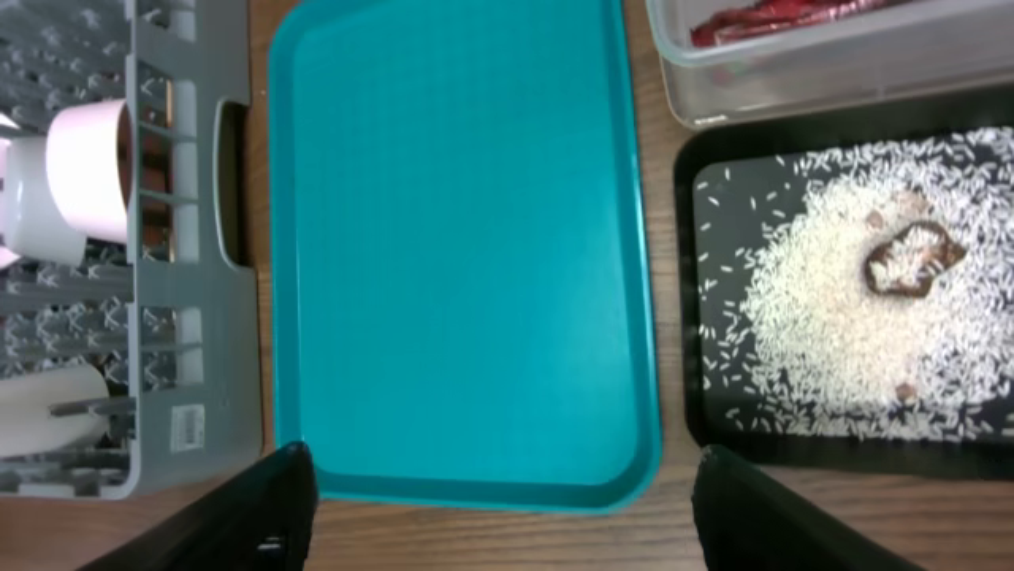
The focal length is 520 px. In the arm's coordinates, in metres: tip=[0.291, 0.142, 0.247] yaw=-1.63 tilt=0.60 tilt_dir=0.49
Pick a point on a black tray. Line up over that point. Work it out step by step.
Black tray: at (935, 116)
Going straight down, the gripper lands at: (636, 364)
Error right in the image ≈ 0.162 m
Error up in the image ≈ 0.139 m
Image right, in the arm's axes = (cos(yaw), sin(yaw)) = (cos(-1.63), sin(-1.63)) = (-0.059, -0.998)
Image up, in the arm's axes = (-sin(yaw), cos(yaw)) = (0.998, -0.059)
Move = error right * image right + error up * image up = 0.162 * (-0.059, -0.998) + 0.139 * (0.998, -0.059) = (0.129, -0.170) m
Target = tip + move = (0.291, 0.142) + (0.129, -0.170) = (0.420, -0.028) m
Distance to move = sqrt(0.129^2 + (-0.170)^2) = 0.213 m
Already lined up (within 0.02 m)? 0.213 >= 0.02, so no
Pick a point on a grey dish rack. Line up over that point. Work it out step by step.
Grey dish rack: at (163, 295)
Going straight down, the gripper lands at: (636, 364)
Error right in the image ≈ -0.332 m
Error up in the image ≈ 0.044 m
Image right, in the arm's axes = (cos(yaw), sin(yaw)) = (cos(-1.63), sin(-1.63)) = (-0.059, -0.998)
Image up, in the arm's axes = (-sin(yaw), cos(yaw)) = (0.998, -0.059)
Move = error right * image right + error up * image up = -0.332 * (-0.059, -0.998) + 0.044 * (0.998, -0.059) = (0.064, 0.329) m
Target = tip + move = (0.291, 0.142) + (0.064, 0.329) = (0.355, 0.471) m
Distance to move = sqrt(0.064^2 + 0.329^2) = 0.335 m
Already lined up (within 0.02 m)? 0.335 >= 0.02, so no
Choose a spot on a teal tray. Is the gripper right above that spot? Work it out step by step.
Teal tray: at (466, 397)
Going straight down, the gripper lands at: (636, 364)
Error right in the image ≈ -0.121 m
Error up in the image ≈ -0.028 m
Image right, in the arm's axes = (cos(yaw), sin(yaw)) = (cos(-1.63), sin(-1.63)) = (-0.059, -0.998)
Image up, in the arm's axes = (-sin(yaw), cos(yaw)) = (0.998, -0.059)
Move = error right * image right + error up * image up = -0.121 * (-0.059, -0.998) + (-0.028) * (0.998, -0.059) = (-0.021, 0.122) m
Target = tip + move = (0.291, 0.142) + (-0.021, 0.122) = (0.270, 0.264) m
Distance to move = sqrt((-0.021)^2 + 0.122^2) = 0.124 m
Lined up (within 0.02 m)? 0.124 >= 0.02, so no
